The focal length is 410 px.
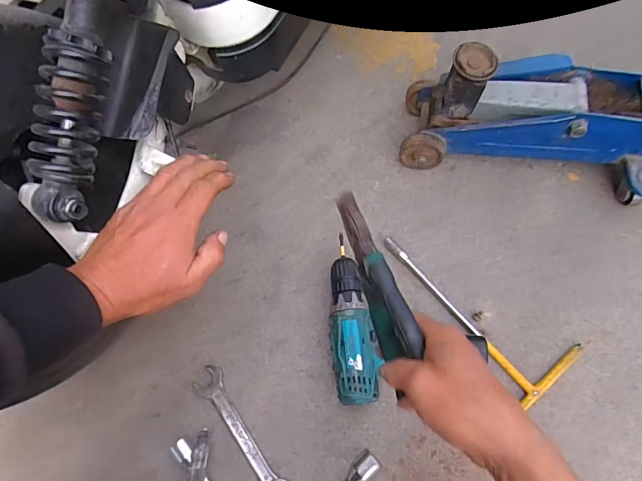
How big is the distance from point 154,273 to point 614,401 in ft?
1.79

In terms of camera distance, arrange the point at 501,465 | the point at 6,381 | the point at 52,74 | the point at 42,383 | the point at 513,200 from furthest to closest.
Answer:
the point at 513,200 → the point at 42,383 → the point at 52,74 → the point at 6,381 → the point at 501,465

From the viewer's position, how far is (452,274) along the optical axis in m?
0.55

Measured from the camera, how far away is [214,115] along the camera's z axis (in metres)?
0.68

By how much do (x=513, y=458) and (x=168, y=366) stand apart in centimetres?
45.2

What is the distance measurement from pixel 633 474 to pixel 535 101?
18.68 inches

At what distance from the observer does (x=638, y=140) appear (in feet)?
1.63

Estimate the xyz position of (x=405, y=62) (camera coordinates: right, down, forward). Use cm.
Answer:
(14.2, -29.1, 68.4)

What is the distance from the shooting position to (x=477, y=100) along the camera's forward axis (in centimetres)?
51.4

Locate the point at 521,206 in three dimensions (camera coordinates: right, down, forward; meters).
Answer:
(0.294, -0.049, 0.574)

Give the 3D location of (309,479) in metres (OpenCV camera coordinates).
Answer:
(-0.013, 0.292, 0.479)

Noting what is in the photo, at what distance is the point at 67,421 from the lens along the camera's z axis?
53.6 cm

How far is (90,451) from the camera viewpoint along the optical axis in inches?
20.62

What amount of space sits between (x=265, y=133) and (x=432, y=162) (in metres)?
0.26

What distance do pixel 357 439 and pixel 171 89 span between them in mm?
439

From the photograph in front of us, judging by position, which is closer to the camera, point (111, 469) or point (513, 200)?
point (111, 469)

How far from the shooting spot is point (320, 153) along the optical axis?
0.64 metres

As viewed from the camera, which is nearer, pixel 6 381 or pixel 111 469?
pixel 6 381

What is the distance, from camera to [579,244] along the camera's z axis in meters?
0.55

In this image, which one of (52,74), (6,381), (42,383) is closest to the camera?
(6,381)

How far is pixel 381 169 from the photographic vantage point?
61.8 cm

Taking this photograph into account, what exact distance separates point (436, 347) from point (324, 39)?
60.9cm

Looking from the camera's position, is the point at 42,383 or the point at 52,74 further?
the point at 42,383
